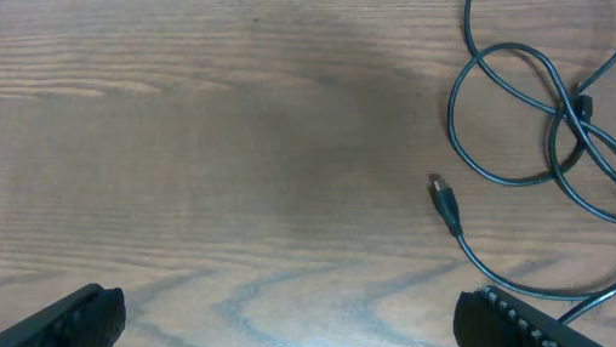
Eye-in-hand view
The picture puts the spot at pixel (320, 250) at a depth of 35.2 centimetres.
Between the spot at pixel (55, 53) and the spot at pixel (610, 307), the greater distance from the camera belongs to the spot at pixel (55, 53).
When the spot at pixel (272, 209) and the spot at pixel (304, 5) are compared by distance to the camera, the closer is the spot at pixel (272, 209).
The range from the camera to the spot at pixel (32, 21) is 43.3 centimetres.
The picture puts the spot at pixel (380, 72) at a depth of 40.2 centimetres.
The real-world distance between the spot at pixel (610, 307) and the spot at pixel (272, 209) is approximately 29.6 centimetres.
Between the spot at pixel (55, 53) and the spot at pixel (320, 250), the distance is 35.9 centimetres.
